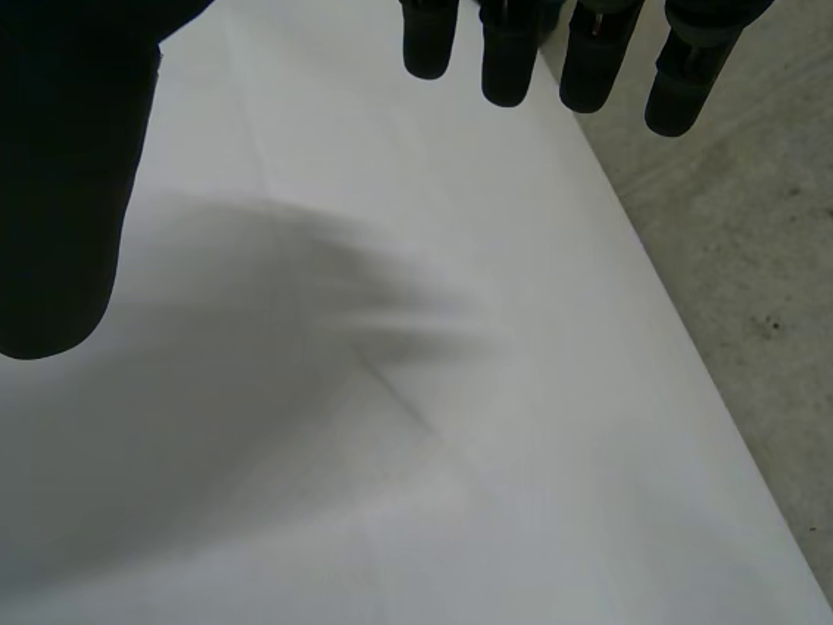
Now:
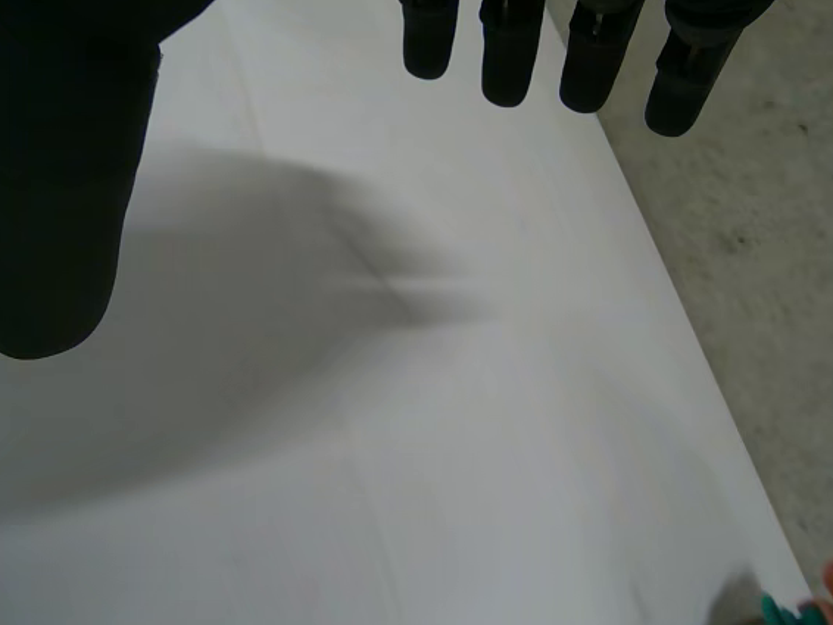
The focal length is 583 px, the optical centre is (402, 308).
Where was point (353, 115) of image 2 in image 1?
[381, 235]
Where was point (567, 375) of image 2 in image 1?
[604, 489]
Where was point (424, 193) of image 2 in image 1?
[452, 307]
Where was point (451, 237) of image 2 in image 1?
[479, 351]
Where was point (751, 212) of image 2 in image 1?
[784, 297]
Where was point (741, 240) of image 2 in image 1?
[775, 325]
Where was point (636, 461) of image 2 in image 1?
[682, 579]
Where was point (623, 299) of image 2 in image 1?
[657, 394]
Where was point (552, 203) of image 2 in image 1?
[580, 300]
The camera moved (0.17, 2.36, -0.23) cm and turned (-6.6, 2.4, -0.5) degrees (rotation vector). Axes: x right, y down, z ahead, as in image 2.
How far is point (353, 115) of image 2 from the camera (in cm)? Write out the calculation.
Match in image 1: (381, 235)
Lens distortion: small
Corrected for the turn = (381, 235) rotated by (6.6, -2.4, 0.5) degrees = (357, 165)
Parallax in y = 165 - 115 = 50 px
Pixels from centre = 165 - 308 = -143 px
Depth = (focal length * move down - pixels from centre * move ahead) / parallax = (583 * 2.36 - (-143) * (-0.23)) / 50 = (1375.88 - 32.89) / 50 = 1342.99 / 50 = 26.9 cm
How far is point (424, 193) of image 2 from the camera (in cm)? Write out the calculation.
Match in image 1: (452, 307)
Lens distortion: small
Corrected for the turn = (452, 307) rotated by (6.6, -2.4, 0.5) degrees = (428, 240)
Parallax in y = 240 - 193 = 47 px
Pixels from centre = 240 - 308 = -68 px
Depth = (focal length * move down - pixels from centre * move ahead) / parallax = (583 * 2.36 - (-68) * (-0.23)) / 47 = (1375.88 - 15.64) / 47 = 1360.24 / 47 = 28.9 cm
